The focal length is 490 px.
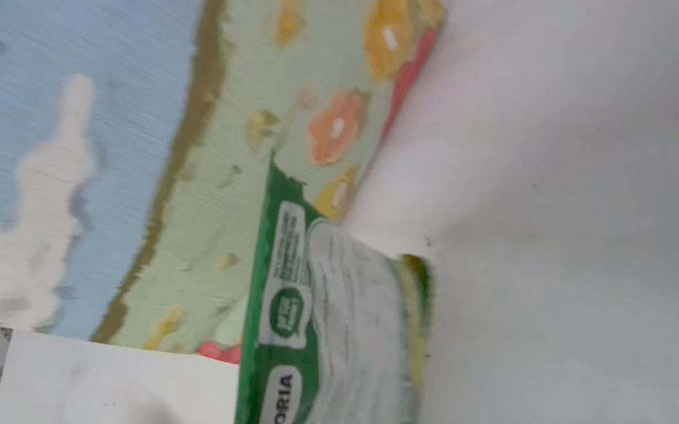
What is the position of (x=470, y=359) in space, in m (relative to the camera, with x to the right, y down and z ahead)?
(0.055, 0.063, 0.234)

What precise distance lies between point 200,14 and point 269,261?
0.340 feet

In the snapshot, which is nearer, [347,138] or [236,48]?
[236,48]

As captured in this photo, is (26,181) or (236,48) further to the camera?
(236,48)

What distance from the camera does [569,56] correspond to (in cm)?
25.3

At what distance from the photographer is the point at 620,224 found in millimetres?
223

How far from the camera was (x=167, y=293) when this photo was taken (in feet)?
0.672

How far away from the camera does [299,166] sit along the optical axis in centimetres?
22.6

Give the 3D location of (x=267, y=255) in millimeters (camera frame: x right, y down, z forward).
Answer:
(-14, 8, 94)

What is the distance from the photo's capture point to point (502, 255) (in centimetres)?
24.1

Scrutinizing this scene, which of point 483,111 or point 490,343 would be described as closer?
point 490,343

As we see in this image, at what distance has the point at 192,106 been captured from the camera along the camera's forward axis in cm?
17.3

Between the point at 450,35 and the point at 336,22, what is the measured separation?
0.308 ft

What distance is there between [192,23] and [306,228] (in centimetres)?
8.9

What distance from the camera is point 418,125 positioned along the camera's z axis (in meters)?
0.283

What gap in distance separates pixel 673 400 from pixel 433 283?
0.093 metres

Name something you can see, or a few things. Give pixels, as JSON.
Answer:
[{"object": "green snack packet", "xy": [329, 394]}]

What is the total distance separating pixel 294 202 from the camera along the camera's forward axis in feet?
0.346
